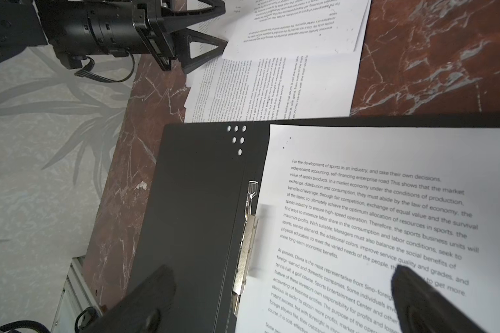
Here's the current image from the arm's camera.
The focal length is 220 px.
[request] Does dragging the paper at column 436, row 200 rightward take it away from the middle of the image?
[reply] yes
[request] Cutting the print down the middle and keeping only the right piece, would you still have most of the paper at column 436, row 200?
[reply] yes
